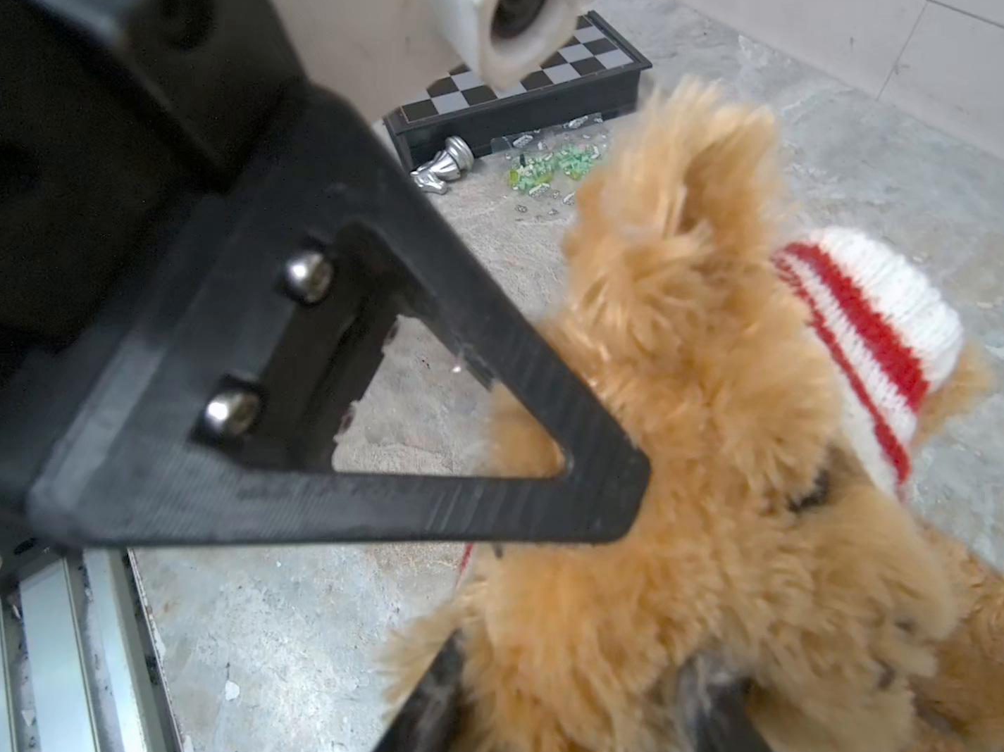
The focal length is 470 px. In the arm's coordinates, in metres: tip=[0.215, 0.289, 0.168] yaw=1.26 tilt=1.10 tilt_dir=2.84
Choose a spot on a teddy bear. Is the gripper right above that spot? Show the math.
Teddy bear: at (776, 358)
Where the gripper would land: (555, 655)
Error right in the picture ≈ 0.041 m
Error up in the picture ≈ 0.038 m
Picture right, in the arm's axes = (cos(yaw), sin(yaw)) = (cos(1.26), sin(1.26)) = (0.306, 0.952)
Picture up, in the arm's axes = (-sin(yaw), cos(yaw)) = (-0.952, 0.306)
Move = error right * picture right + error up * picture up = 0.041 * (0.306, 0.952) + 0.038 * (-0.952, 0.306) = (-0.024, 0.051) m
New position = tip + move = (0.215, 0.289) + (-0.024, 0.051) = (0.191, 0.340) m
Length of the move = sqrt((-0.024)^2 + 0.051^2) = 0.056 m
Lined up (within 0.02 m)? 0.056 >= 0.02, so no
